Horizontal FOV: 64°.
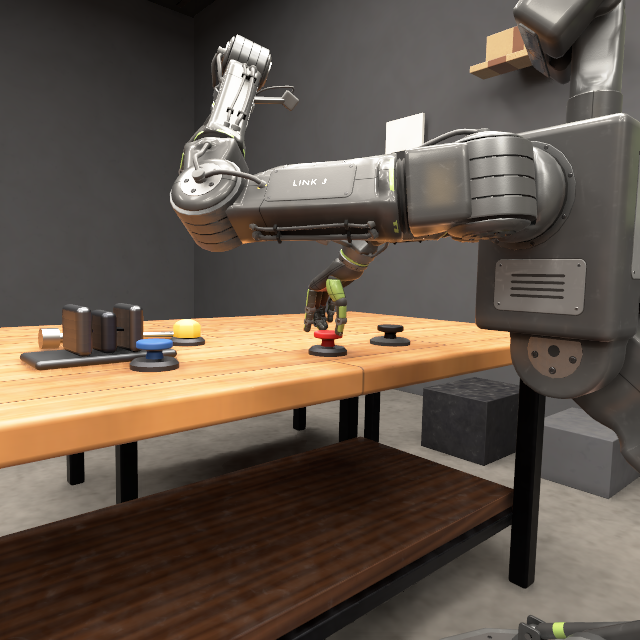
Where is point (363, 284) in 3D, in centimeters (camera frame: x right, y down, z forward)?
(36.7, -30.0, 435.3)

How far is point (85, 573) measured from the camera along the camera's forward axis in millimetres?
1097

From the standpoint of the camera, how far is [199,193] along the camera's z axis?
0.589 m

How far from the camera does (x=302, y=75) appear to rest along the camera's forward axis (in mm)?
4819

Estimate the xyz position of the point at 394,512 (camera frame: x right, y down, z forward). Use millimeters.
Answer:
(204, 526, 1410)

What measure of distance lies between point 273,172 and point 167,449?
7.641ft

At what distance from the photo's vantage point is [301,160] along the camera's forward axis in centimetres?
488.3

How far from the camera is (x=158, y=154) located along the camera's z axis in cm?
615.7

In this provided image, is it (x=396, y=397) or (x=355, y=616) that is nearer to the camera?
(x=355, y=616)

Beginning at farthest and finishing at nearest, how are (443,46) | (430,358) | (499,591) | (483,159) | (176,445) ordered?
(443,46) → (176,445) → (499,591) → (430,358) → (483,159)

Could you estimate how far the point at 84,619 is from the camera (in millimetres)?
953

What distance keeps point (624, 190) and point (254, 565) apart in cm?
101.9

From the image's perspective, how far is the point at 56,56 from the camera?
5351mm

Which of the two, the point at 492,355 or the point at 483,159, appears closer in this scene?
the point at 483,159

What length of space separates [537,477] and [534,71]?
2.705 meters

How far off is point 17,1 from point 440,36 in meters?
4.239

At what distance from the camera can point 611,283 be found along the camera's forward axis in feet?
1.769

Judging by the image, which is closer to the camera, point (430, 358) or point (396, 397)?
point (430, 358)

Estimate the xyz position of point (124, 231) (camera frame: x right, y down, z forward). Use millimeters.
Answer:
(-2260, -1023, 5963)

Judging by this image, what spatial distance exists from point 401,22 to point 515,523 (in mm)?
3749

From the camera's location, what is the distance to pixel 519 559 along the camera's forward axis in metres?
1.525

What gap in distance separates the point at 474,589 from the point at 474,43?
3.365 meters

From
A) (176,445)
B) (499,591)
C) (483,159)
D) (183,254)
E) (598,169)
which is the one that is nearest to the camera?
(483,159)
